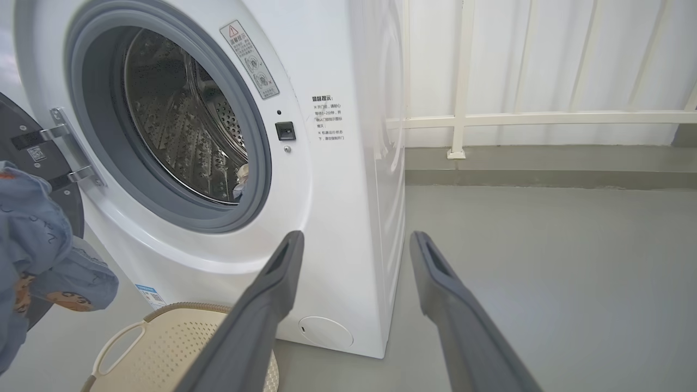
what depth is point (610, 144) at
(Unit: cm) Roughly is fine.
The depth is 101 centimeters.
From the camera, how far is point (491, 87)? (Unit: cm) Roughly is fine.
Close to 98 centimeters.
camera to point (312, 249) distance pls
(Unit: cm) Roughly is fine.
Close to 38 centimeters.
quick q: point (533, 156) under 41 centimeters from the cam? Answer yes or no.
No.
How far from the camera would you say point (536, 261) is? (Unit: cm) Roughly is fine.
Point (536, 261) sits about 67 centimeters away.
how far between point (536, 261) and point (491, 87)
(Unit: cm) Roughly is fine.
That's roughly 66 centimeters.
